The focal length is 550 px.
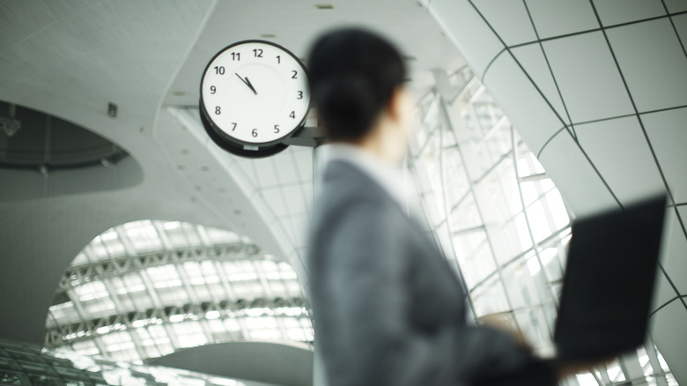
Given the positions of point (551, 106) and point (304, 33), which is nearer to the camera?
point (551, 106)

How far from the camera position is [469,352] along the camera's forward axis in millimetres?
1176

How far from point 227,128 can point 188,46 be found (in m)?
7.16

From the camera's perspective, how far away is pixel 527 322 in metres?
1.42

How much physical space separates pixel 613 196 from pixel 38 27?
504 inches

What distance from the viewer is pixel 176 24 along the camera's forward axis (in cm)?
1195

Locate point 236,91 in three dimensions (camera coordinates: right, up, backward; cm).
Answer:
(-130, 123, -669)

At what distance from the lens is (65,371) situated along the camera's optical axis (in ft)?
38.6

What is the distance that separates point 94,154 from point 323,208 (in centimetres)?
2571

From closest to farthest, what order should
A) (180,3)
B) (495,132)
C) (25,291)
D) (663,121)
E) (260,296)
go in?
(663,121) < (180,3) < (495,132) < (25,291) < (260,296)

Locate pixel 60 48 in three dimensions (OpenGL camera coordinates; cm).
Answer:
(-688, 352, -1343)

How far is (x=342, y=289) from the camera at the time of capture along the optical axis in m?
1.14

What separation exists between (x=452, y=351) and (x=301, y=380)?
29.9 meters

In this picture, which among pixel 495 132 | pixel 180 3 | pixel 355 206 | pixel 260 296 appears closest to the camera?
pixel 355 206

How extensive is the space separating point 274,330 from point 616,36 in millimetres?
43238

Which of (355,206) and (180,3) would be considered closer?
(355,206)

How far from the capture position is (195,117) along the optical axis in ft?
51.3

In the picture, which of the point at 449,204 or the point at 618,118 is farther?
the point at 449,204

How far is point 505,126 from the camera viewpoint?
15.6 m

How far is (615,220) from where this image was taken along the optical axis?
54.9 inches

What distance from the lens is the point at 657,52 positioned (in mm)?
5414

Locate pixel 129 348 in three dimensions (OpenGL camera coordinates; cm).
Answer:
(-1784, -1298, -4616)

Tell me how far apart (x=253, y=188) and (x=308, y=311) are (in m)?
12.7
